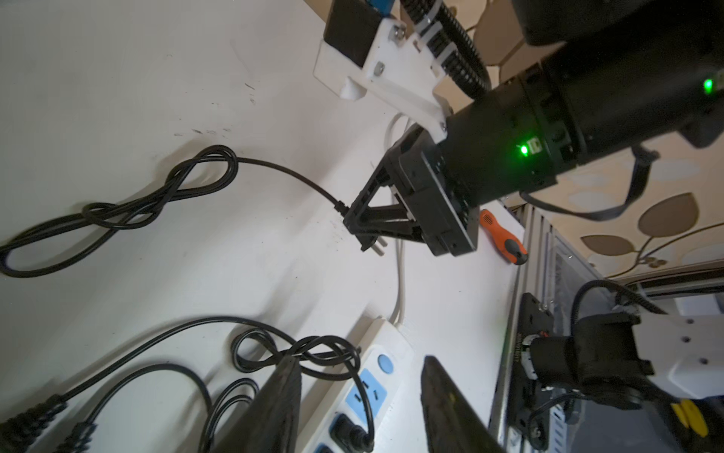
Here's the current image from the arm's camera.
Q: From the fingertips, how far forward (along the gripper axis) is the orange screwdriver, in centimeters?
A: Around 30.9 centimeters.
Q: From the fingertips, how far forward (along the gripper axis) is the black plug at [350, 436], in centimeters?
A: Around 4.8 centimeters.
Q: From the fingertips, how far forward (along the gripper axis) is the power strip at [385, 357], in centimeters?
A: Around 11.3 centimeters.
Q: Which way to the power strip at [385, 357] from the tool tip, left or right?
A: Right.
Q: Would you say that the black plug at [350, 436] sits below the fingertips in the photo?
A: Yes.
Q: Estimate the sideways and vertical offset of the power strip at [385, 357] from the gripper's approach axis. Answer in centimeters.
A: Right 2.6 centimeters and down 14.3 centimeters.
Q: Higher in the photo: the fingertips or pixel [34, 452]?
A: The fingertips.
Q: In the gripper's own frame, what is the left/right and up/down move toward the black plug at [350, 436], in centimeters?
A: Left 0.8 centimeters and down 14.6 centimeters.
